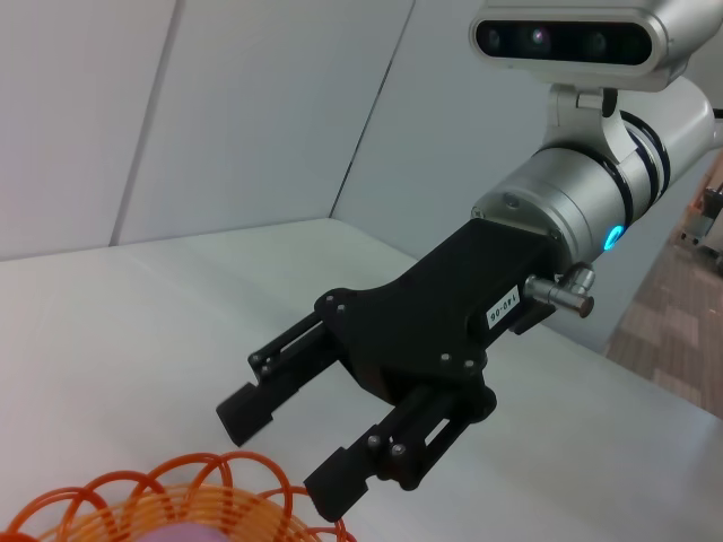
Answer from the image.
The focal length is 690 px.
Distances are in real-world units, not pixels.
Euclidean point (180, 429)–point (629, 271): 56 centimetres
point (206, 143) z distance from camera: 62 centimetres
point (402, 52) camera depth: 82 centimetres
